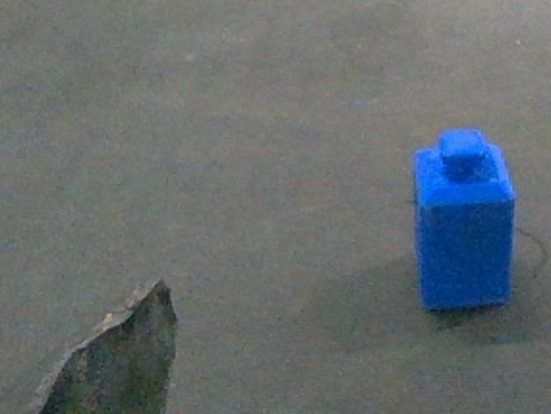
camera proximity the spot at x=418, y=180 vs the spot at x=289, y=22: the spot at x=418, y=180
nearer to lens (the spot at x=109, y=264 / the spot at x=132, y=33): the spot at x=109, y=264
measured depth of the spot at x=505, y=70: 61.0 cm
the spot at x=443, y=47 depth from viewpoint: 65.7 cm
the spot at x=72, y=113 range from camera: 62.6 cm
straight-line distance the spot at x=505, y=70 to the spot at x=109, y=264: 34.0 cm
